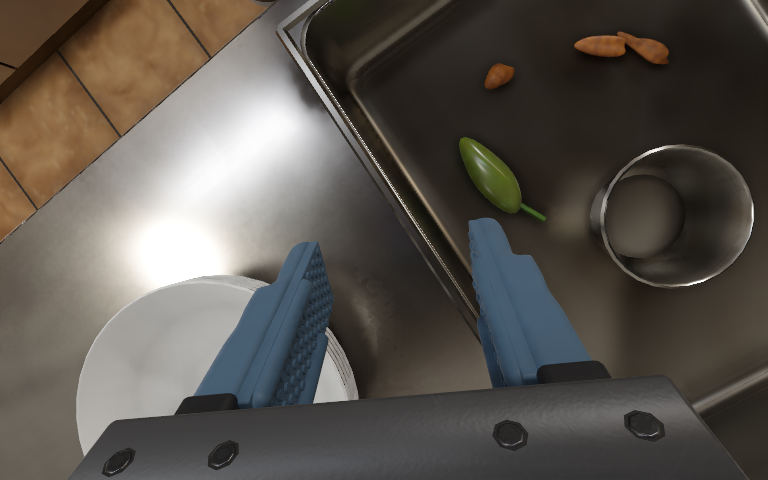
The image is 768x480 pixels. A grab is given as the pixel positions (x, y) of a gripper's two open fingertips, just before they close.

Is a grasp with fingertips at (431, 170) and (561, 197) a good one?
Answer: No

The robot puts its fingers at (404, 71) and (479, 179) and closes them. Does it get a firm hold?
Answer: No

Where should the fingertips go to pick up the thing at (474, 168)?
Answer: [[465, 203], [524, 164]]

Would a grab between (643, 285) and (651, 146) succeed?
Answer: Yes

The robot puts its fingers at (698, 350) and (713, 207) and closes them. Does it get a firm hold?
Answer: No

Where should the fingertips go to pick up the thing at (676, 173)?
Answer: [[632, 284], [643, 146]]

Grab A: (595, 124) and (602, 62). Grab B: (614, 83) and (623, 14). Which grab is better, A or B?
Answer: B

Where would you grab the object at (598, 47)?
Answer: [[613, 80], [624, 18]]

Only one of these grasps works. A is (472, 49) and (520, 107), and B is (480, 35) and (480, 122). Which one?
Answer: A

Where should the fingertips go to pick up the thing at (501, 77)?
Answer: [[473, 66], [524, 90]]

